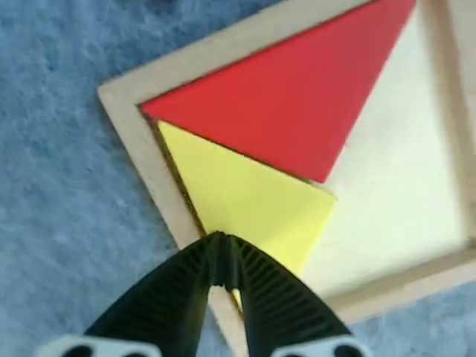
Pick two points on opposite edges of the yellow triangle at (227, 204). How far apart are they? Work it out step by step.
Actual size ≈ 2.9 cm
Endpoints: (215, 230), (249, 158)
Size in the image = √((249 - 215)² + (230 - 158)²) = 80 px
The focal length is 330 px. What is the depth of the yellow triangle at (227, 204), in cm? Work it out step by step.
Distance from the camera = focal length × actual size / size in the image = 330 × 2.9 / 80 = 12.0 cm
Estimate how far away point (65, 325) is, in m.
0.143
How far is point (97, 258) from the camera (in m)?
0.133
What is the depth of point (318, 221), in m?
0.116
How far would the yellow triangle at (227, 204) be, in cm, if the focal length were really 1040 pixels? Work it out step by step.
Distance from the camera = focal length × actual size / size in the image = 1040 × 2.9 / 80 = 37.7 cm
